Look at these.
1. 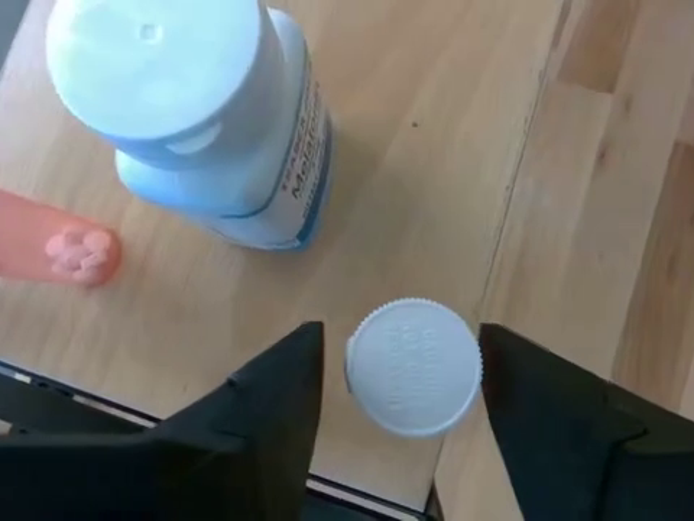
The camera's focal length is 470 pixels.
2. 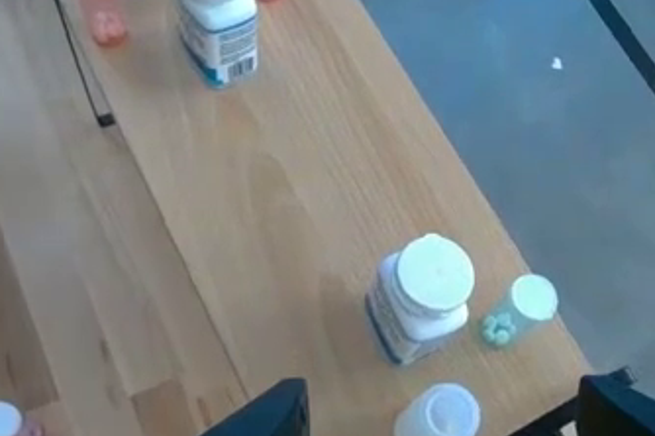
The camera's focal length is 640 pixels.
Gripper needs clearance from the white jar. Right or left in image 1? right
